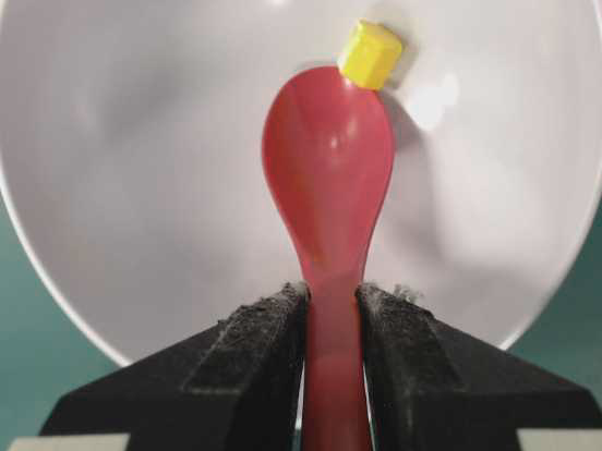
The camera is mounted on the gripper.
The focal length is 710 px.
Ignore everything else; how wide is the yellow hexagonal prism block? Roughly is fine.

16 mm.

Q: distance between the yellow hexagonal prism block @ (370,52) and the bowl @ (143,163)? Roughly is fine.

75 mm.

